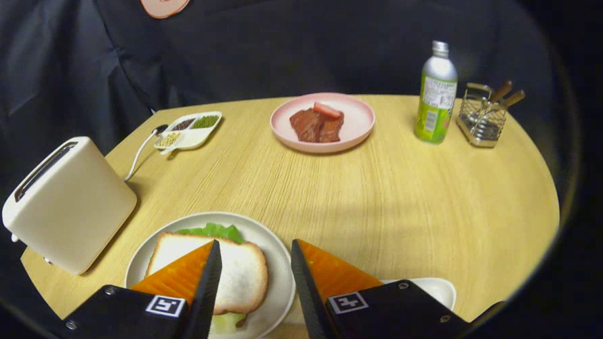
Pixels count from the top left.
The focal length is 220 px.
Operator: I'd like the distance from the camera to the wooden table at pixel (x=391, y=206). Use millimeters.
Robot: 272 mm
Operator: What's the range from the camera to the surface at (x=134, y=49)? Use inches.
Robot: 25.5 in
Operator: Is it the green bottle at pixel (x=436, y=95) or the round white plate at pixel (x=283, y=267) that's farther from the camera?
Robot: the green bottle
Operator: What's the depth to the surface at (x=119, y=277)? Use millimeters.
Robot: 204 mm
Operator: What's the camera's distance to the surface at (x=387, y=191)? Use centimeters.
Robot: 29.3 cm
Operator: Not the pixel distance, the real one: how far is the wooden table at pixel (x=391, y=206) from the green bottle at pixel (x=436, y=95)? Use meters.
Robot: 0.192 m
